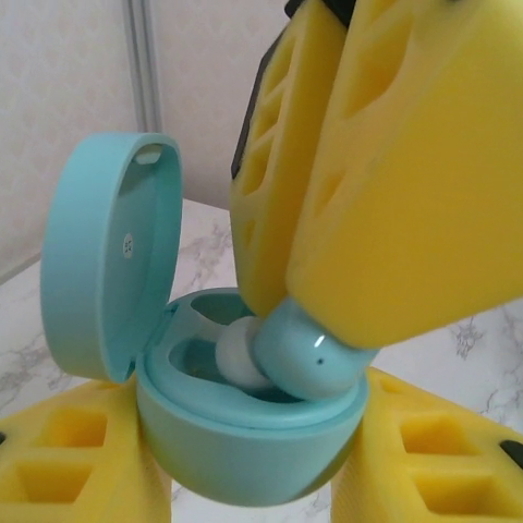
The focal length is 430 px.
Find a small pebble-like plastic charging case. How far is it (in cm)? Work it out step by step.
Location: (243, 449)
Edge pixels: (59, 182), (309, 493)
Size in the image = √((309 − 59)² + (493 − 182)²) = 399 px
Physical size ≈ 6.2 cm
Distance from the camera = focal length × physical size ÷ size in the image = 430 × 6.2 ÷ 399 = 6.7 cm
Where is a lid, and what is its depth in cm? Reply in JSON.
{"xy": [81, 293], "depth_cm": 6.1}
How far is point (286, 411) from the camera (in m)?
0.06
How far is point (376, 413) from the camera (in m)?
0.07
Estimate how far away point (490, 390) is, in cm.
47.0
